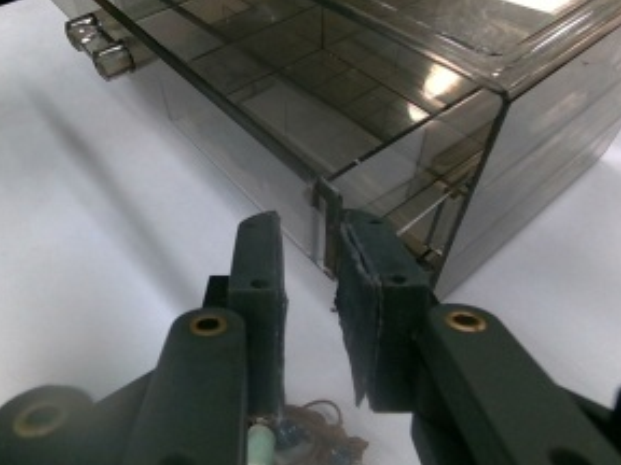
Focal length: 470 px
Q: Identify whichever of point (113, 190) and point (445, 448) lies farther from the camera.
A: point (113, 190)
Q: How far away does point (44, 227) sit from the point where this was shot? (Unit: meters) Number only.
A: 0.216
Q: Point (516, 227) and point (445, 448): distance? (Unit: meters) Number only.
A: 0.148
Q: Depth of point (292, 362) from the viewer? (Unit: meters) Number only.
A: 0.175
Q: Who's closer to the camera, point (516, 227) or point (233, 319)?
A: point (233, 319)
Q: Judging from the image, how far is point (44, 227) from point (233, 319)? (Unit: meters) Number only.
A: 0.188
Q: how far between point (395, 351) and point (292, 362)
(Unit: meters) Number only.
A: 0.103
